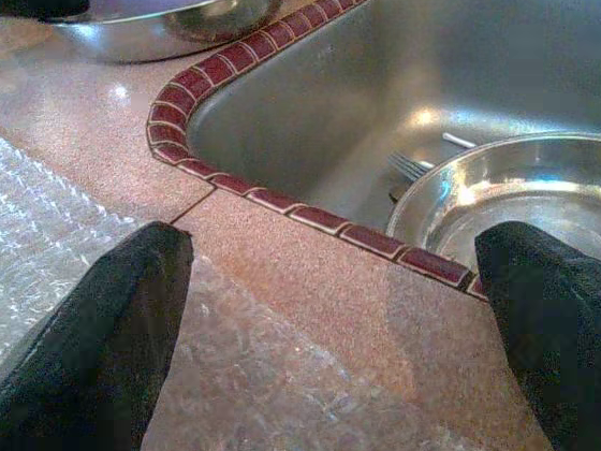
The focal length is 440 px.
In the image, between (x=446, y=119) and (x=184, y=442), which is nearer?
(x=184, y=442)

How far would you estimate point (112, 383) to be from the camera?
6.3 centimetres

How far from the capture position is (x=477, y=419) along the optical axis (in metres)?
0.086

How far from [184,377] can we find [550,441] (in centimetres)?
7.7

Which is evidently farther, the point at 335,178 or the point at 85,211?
the point at 335,178

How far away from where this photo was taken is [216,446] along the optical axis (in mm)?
90

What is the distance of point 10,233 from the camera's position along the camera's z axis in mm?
158

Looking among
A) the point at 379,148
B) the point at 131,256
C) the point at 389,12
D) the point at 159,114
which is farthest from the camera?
the point at 379,148

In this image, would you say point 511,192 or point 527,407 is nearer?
point 527,407

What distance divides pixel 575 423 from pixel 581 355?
0.011m

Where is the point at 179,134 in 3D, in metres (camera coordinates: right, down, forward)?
(-0.057, -0.043, 0.202)

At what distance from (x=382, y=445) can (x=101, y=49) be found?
263 mm

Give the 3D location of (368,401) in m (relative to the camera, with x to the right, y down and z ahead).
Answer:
(0.014, 0.037, 0.093)

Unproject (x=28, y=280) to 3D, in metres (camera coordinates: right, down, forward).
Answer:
(-0.086, 0.017, 0.136)

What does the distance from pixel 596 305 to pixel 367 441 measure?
4.9 cm

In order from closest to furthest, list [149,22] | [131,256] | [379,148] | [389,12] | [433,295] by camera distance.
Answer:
[131,256]
[433,295]
[149,22]
[389,12]
[379,148]

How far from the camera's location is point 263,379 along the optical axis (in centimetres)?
10.0

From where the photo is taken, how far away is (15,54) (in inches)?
12.73

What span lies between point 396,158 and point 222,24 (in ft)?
0.670

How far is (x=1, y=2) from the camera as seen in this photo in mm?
221

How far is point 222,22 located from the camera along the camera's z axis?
10.00 inches

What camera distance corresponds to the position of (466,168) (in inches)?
10.67

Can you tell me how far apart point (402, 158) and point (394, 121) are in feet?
0.119
